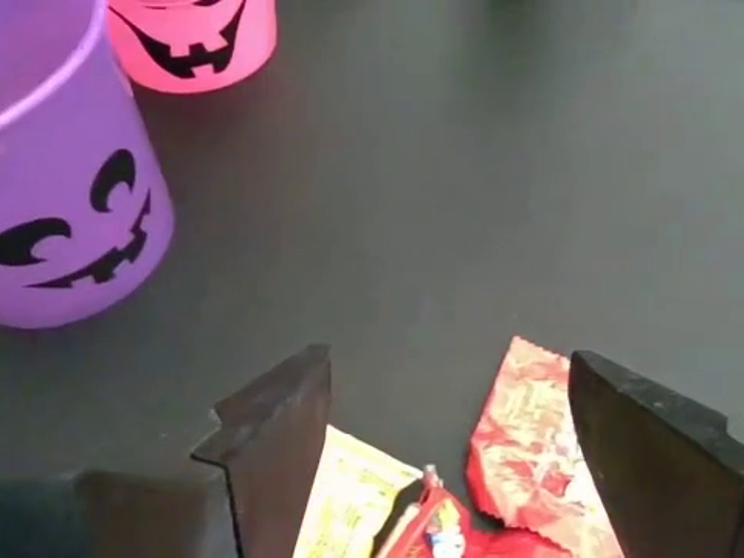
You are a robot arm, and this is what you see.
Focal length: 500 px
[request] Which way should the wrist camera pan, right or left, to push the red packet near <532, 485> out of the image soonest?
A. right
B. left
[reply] B.
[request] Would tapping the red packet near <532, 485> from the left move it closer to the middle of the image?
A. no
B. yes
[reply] A.
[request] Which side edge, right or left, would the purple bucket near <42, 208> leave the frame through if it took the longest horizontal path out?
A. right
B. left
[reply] A.
